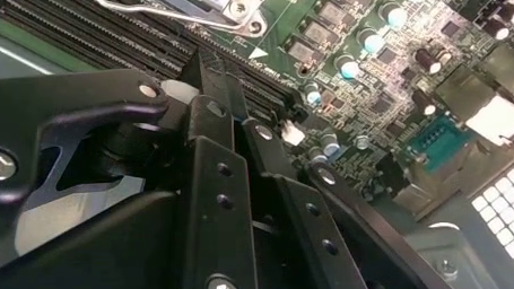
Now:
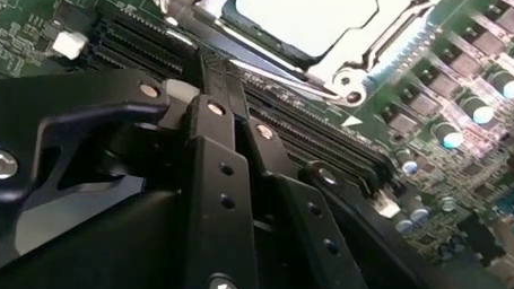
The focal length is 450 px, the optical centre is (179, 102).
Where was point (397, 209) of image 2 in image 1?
[304, 138]
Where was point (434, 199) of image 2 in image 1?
[349, 137]
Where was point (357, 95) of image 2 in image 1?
[258, 25]
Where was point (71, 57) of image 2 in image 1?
out of view
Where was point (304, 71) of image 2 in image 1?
out of view
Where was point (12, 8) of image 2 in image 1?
out of view
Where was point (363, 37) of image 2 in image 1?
out of view
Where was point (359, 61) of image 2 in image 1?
out of view
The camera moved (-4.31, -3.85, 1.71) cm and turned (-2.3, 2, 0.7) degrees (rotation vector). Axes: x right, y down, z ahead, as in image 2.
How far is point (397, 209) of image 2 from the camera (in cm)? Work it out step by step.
Match in image 1: (304, 138)
Lens distortion: small
Corrected for the turn = (304, 138) rotated by (2.3, -2, -0.7) degrees = (287, 118)
Disparity in x = 287 - 397 = -110 px
Pixels from centre = 287 - 179 = 108 px
Depth = (focal length * move right - pixels from centre * move ahead) / disparity = (450 * (-4.31) - 108 * 1.71) / (-110) = (-1939.5 - 184.68) / (-110) = -2124.18 / (-110) = 19.3 cm
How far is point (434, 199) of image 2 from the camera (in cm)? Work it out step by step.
Match in image 1: (349, 137)
Lens distortion: small
Corrected for the turn = (349, 137) rotated by (2.3, -2, -0.7) degrees = (331, 117)
Disparity in x = 331 - 434 = -103 px
Pixels from centre = 331 - 179 = 152 px
Depth = (focal length * move right - pixels from centre * move ahead) / disparity = (450 * (-4.31) - 152 * 1.71) / (-103) = (-1939.5 - 259.92) / (-103) = -2199.42 / (-103) = 21.4 cm
